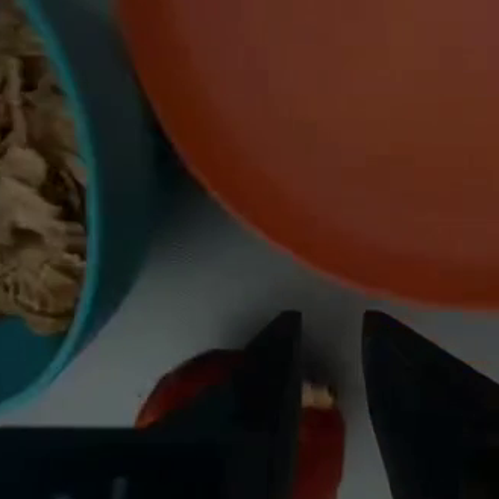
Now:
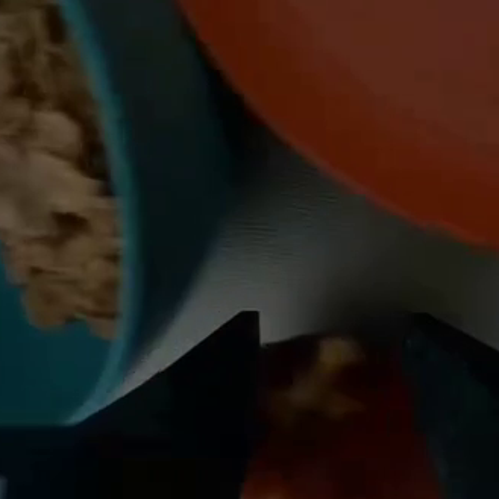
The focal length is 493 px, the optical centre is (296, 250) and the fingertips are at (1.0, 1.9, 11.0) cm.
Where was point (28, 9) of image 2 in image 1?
[4, 55]
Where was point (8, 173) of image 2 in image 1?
out of view
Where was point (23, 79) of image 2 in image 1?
out of view
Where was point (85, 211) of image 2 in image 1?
[42, 228]
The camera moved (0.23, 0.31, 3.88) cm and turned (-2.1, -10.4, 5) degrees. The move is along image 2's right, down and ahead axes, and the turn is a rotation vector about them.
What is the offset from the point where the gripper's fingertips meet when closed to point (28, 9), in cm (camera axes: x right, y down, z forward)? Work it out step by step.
Match in image 1: (4, 55)
Lens distortion: small
Without the rotation = (4, 55) rotated by (2.1, 10.4, -5) degrees = (96, 72)
Disparity in x = 96 − 28 = 68 px
Pixels from centre = 96 − 296 = -200 px
Depth = (focal length × move right − pixels from centre × move ahead) / disparity = (493 × 0.23 − (-200) × 3.88) / 68 = (113.39 − (-776)) / 68 = 889.39 / 68 = 13.1 cm
Right of the camera = (x − centre x) × depth / focal length = (28 − 296) × 13.1 / 493 = -7.1 cm
Down from the camera = (y − centre y) × depth / focal length = (9 − 250) × 13.1 / 493 = -6.4 cm
From the fingertips = (right, down, depth) − fingertips = (-7.1, -6.4, 13.1) − (1.0, 1.9, 11.0) = (-8.1, -8.3, 2.1) cm
Between the fingers? no
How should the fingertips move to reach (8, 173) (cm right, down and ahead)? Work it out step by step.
Match in image 1: out of view, so can't triangulate
Depth by eye ≈ 12.6 cm
Right of the camera = (x − centre x) × depth / focal length = (8 − 296) × 12.6 / 493 = -7.4 cm
Down from the camera = (y − centre y) × depth / focal length = (173 − 250) × 12.6 / 493 = -2.0 cm
From the fingertips = (right, down, depth) − fingertips = (-7.4, -2.0, 12.6) − (1.0, 1.9, 11.0) = (-8.4, -3.9, 1.6) cm
Between the fingers? no
